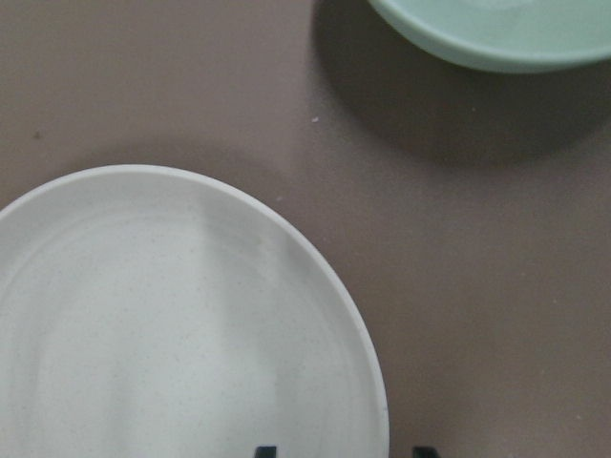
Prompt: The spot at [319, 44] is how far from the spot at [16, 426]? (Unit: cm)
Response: 21.7 centimeters

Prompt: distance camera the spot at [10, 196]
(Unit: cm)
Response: 20.7 centimeters

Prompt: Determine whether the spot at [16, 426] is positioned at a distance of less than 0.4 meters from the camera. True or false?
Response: True

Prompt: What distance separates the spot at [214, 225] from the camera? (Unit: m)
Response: 0.186 meters

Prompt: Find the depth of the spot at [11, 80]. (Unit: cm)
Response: 20.6 centimeters

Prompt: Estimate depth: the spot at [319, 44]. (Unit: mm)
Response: 184 millimeters

